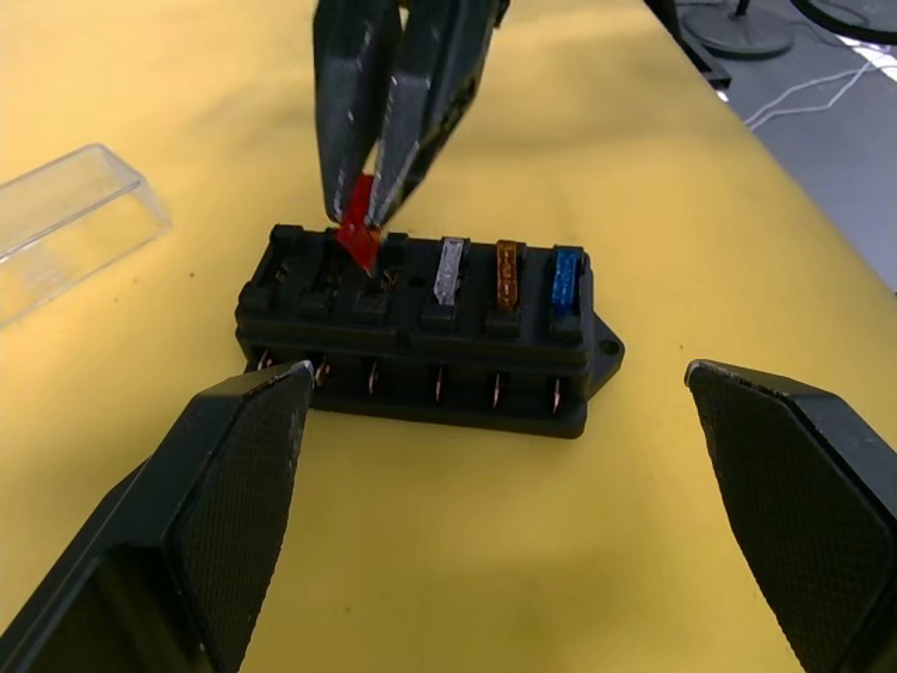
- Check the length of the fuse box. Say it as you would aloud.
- eleven centimetres
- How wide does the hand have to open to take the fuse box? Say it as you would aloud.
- five centimetres
